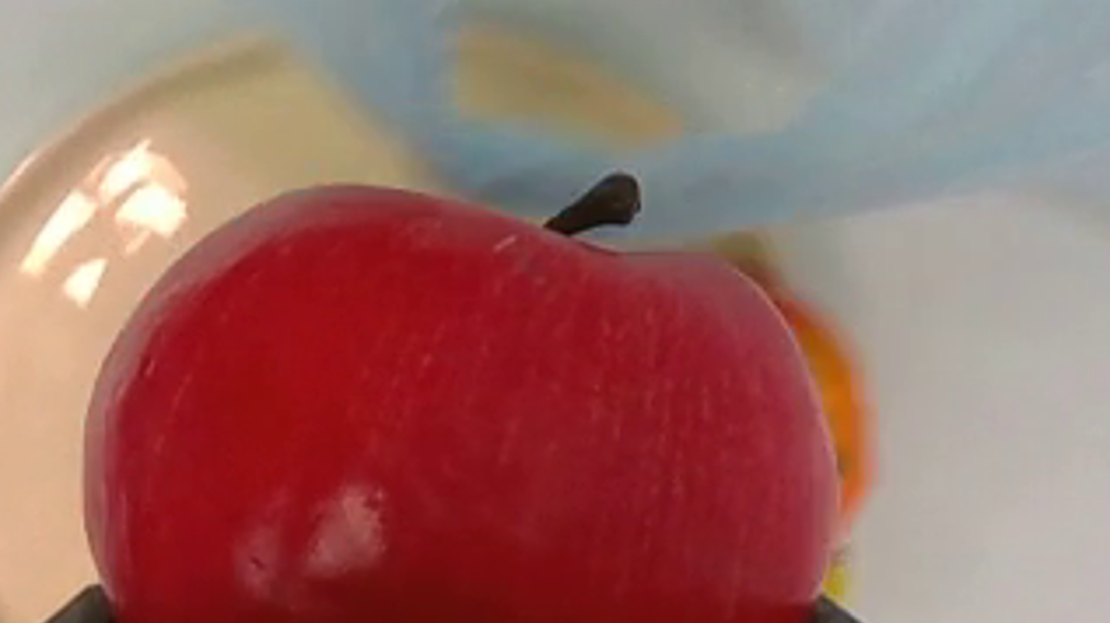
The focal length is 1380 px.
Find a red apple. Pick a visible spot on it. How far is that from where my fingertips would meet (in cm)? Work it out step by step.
Where the fingertips would meet: at (449, 597), depth ≈ 14.9 cm
Red apple: at (460, 526), depth ≈ 11.3 cm
Ahead = object depth − fingertip depth = 11.3 − 14.9 = -3.6 cm
Right of the fingertips ≈ 0.1 cm
Down from the fingertips ≈ -1.0 cm
Straight-line distance = √(ahead² + right² + down²) = √((-3.6)² + 0.1² + (-1.0)²) = 3.7 cm
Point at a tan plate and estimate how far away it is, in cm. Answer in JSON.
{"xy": [22, 390], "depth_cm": 30.4}
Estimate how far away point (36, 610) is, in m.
0.332
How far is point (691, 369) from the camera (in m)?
0.119
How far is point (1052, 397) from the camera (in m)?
0.357
